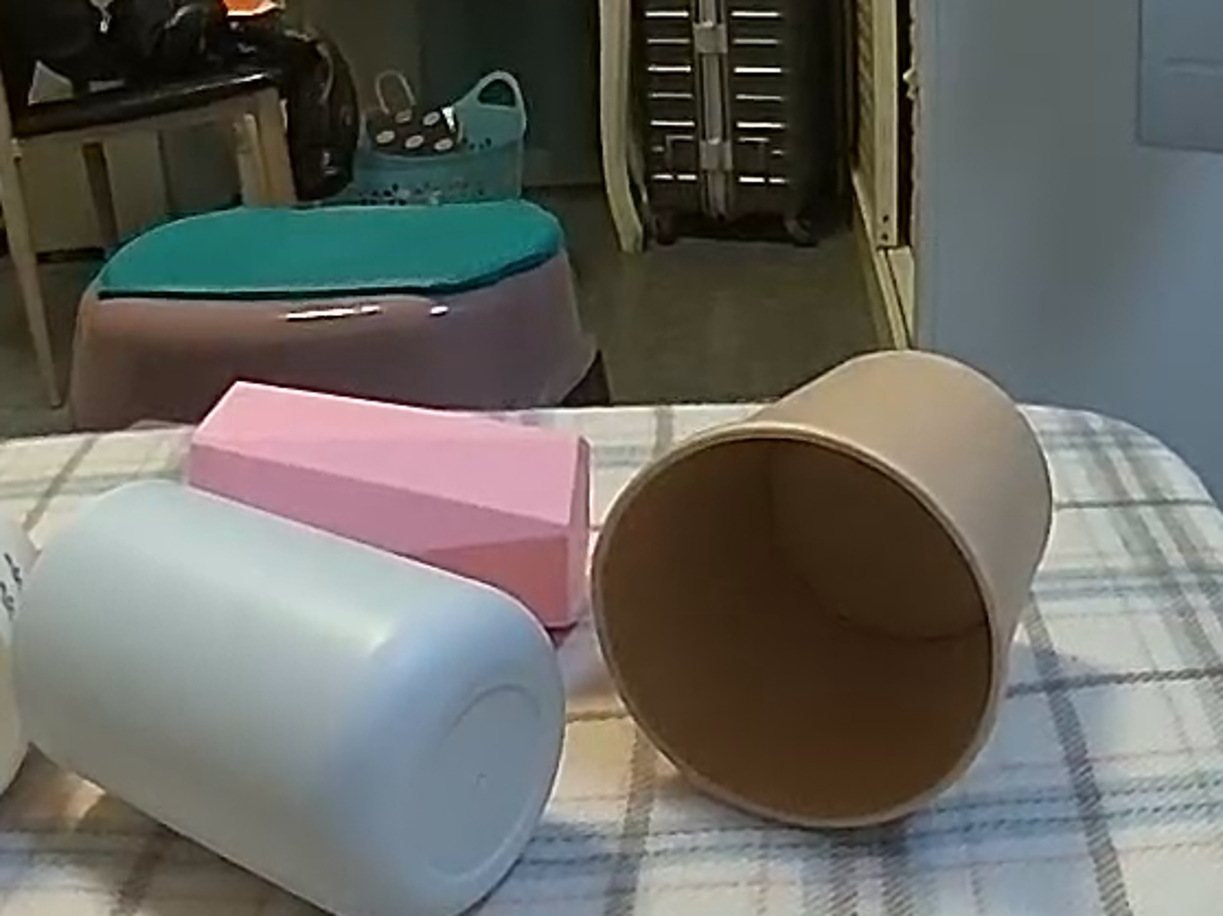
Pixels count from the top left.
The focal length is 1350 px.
[request] Let's figure out how wide the plain white cup at (349, 724) is.
[reply] The plain white cup at (349, 724): about 0.06 m.
[request] Would you say the brown paper cup at (812, 584) or the plain white cup at (349, 724) is farther from the camera?
[reply] The more distant is the brown paper cup.
[request] length the plain white cup at (349, 724) please
[reply] Estimated 0.12 m.
[request] Could you tell me how far apart the brown paper cup at (812, 584) and the plain white cup at (349, 724) really are?
[reply] It's about 0.14 m.
